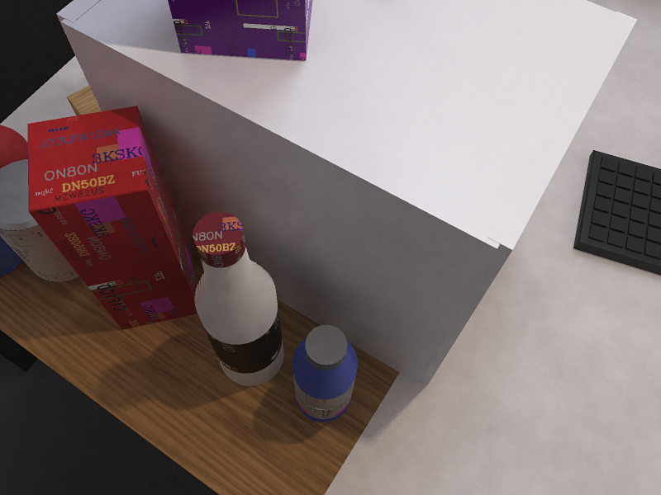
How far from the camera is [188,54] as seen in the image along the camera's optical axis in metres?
0.380

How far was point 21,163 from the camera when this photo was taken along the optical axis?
525 mm

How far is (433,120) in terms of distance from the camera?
1.182ft

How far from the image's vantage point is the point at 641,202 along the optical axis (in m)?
0.636

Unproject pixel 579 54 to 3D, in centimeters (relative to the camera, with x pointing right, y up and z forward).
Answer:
(16.4, 12.7, 39.0)

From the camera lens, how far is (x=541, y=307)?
59.3cm

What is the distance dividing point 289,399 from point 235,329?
0.482ft

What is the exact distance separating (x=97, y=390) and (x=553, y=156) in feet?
1.424

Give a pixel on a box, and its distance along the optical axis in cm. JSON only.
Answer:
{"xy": [111, 214], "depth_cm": 40.4}

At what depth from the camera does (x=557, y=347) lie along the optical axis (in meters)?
0.574

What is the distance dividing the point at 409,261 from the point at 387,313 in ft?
0.306

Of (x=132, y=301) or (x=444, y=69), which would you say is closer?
(x=444, y=69)

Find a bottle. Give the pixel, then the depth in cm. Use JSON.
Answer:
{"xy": [236, 303], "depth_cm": 40.5}

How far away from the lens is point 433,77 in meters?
0.377

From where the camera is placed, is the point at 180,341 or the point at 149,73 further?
the point at 180,341

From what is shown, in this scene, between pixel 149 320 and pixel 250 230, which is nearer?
pixel 250 230

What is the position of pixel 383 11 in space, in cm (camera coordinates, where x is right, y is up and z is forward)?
(3.6, 16.0, 40.4)

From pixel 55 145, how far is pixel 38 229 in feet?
0.424

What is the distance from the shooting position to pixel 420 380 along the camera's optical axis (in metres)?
0.553
